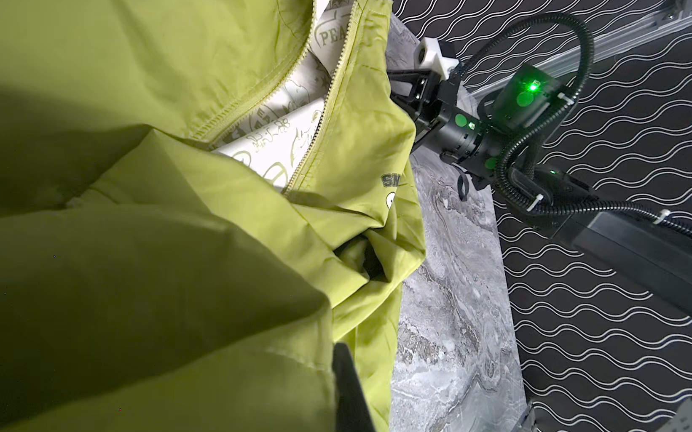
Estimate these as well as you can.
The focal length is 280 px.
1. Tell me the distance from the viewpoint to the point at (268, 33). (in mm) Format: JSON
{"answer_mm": 225}
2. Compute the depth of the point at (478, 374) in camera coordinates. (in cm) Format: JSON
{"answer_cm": 50.1}
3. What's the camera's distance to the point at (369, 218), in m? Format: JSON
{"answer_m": 0.261}
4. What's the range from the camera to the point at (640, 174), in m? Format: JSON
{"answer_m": 0.604}
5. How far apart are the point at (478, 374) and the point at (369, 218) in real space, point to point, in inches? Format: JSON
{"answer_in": 15.6}
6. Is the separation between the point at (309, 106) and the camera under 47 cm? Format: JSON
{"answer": true}
